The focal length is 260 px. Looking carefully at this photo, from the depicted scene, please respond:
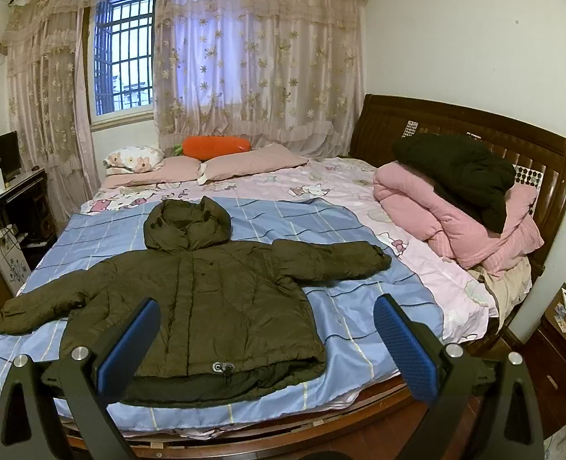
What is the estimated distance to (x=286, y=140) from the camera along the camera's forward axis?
75.56 inches

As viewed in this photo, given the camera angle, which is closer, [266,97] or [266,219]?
[266,219]

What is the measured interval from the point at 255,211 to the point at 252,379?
30.05 inches

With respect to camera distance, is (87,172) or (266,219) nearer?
(266,219)

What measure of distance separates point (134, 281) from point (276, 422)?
0.543m

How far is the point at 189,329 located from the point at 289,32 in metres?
1.997

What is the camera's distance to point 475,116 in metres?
0.983

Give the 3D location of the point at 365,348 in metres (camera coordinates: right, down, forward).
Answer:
(0.180, 0.253, 0.487)

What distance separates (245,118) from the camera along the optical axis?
1774mm

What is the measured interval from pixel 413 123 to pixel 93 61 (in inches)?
96.05

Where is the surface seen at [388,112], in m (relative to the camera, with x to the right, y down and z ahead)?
(0.802, -0.869, 1.660)

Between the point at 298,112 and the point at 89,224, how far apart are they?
1.639 meters

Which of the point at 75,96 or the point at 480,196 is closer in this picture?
the point at 480,196

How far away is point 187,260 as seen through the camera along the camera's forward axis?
29.36 inches

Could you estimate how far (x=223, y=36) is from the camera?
4.589 feet

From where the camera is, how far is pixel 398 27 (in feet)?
4.239

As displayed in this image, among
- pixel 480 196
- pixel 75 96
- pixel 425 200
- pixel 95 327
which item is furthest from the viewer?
pixel 75 96

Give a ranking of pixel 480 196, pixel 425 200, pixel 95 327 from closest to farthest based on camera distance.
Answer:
pixel 95 327 < pixel 480 196 < pixel 425 200

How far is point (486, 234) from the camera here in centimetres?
64.5

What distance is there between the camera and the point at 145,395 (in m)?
0.344

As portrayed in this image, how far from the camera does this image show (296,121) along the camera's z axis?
188.1 centimetres

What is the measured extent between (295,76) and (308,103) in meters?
0.246

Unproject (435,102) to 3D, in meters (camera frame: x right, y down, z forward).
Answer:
(0.966, -0.782, 1.247)
